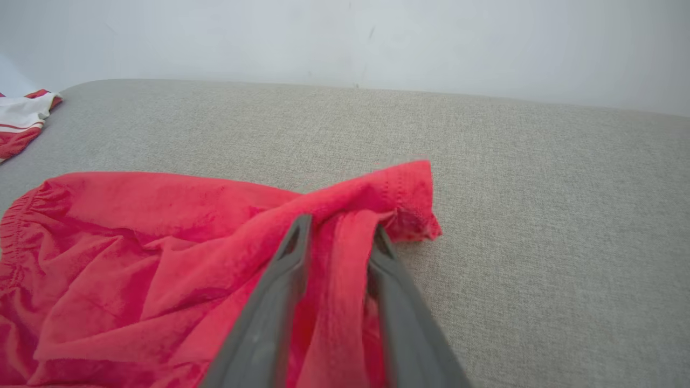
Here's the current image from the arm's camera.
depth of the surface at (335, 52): 17.8 inches
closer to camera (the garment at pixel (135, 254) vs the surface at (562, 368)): the surface at (562, 368)
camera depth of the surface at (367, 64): 17.8 inches
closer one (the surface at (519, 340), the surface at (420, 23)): the surface at (519, 340)
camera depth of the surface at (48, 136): 12.4 inches
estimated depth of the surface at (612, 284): 5.7 inches
